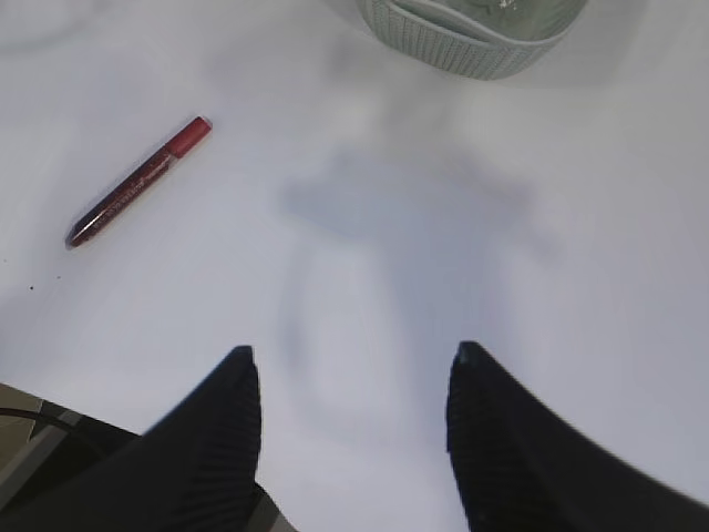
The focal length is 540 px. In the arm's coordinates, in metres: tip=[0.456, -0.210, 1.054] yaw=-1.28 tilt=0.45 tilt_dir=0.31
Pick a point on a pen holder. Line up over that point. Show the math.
Pen holder: at (441, 33)
Where the gripper would land: (347, 290)
Gap right in the picture ≈ 0.058 m
Gap up in the picture ≈ 0.159 m
Picture right, in the arm's axes = (cos(yaw), sin(yaw)) = (cos(-1.28), sin(-1.28)) = (0.287, -0.958)
Picture up, in the arm's axes = (-sin(yaw), cos(yaw)) = (0.958, 0.287)
Move = gap right × picture right + gap up × picture up = 0.058 × (0.287, -0.958) + 0.159 × (0.958, 0.287) = (0.169, -0.010) m
Goal = tip + move = (0.456, -0.210) + (0.169, -0.010) = (0.625, -0.220) m
Distance to move = √(0.169² + (-0.010)²) = 0.169 m
Already lined up (within 0.02 m)? 0.169 ≥ 0.02, so no
